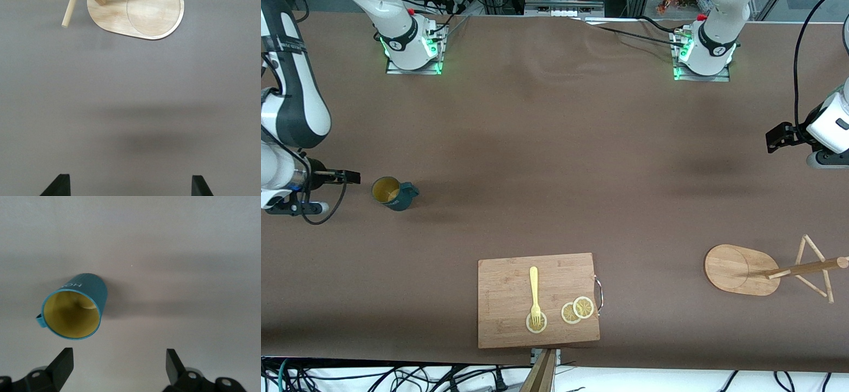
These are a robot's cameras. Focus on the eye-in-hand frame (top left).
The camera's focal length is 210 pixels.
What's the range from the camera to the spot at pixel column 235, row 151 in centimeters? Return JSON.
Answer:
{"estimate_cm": 48.7}
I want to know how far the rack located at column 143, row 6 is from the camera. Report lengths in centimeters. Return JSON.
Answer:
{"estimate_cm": 46.0}
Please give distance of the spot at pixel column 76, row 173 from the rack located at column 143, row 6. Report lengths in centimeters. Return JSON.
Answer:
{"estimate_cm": 45.0}
